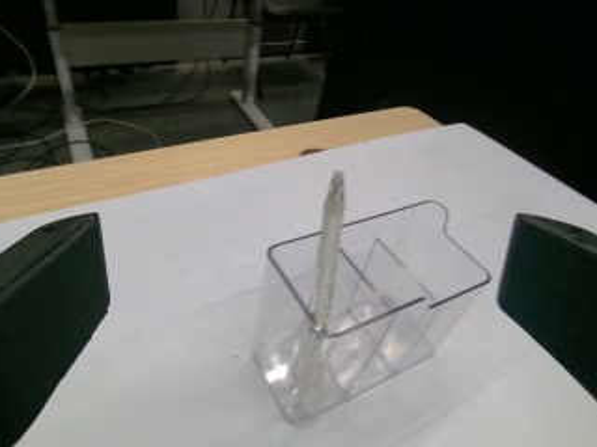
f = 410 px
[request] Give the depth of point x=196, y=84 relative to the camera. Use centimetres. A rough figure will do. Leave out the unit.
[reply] 193
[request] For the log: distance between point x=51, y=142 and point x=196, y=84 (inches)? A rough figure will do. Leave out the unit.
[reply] 30
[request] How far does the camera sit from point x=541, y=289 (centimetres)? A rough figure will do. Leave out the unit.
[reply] 8
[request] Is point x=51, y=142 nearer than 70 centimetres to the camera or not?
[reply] No.
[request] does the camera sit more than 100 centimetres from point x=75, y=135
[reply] Yes.
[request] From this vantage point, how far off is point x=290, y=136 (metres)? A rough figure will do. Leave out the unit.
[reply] 0.52
